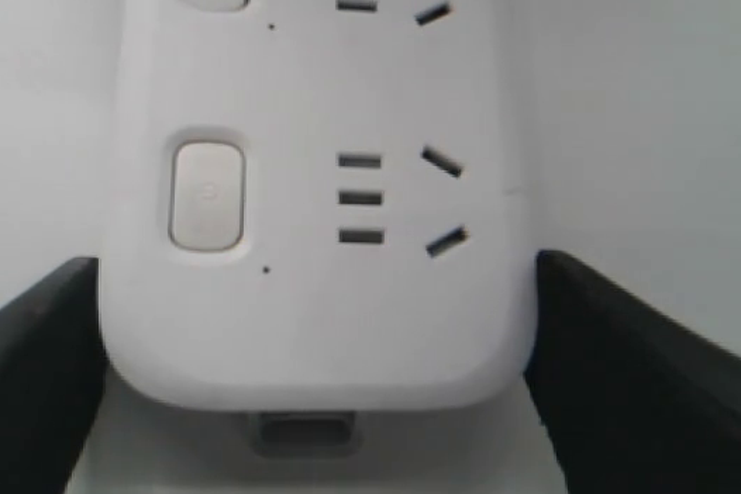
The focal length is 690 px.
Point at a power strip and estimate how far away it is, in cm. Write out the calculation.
Position in the image: (317, 249)
Edges: (119, 126), (512, 126)
Size in pixels = 512 - 119 = 393 px
True size ≈ 6.6 cm
Distance from the camera = focal length * true size / size in pixels = 690 * 6.6 / 393 = 11.6 cm
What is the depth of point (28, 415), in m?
0.092
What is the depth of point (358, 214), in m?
0.110
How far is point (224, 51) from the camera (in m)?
0.116
